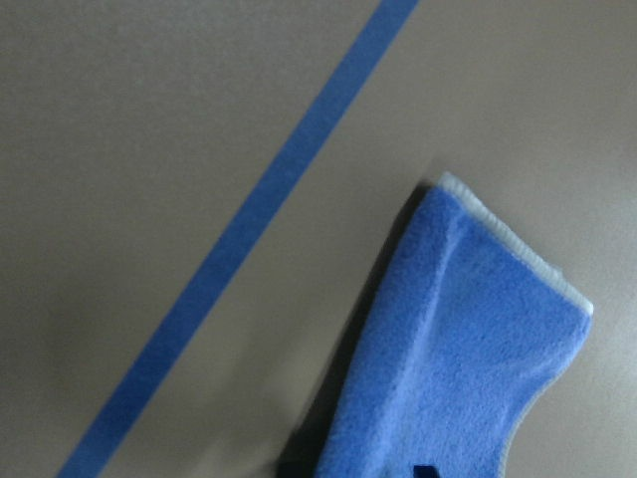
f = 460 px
Taking depth into account, point (51,88) and point (256,274) are 7 cm apart.
Point (256,274) appears at a camera distance of 13 cm.
Between point (51,88) and point (263,357), the nearer to the camera turns out to be point (51,88).
The camera's distance to point (235,21) comes out to 11 cm.
Measured point to point, point (235,21) and point (160,117) are 3 cm apart.
The distance between the lens and point (160,117) is 10 cm.
The depth at point (595,293) is 24 cm.
Point (595,293) and point (263,357) are 19 cm apart.
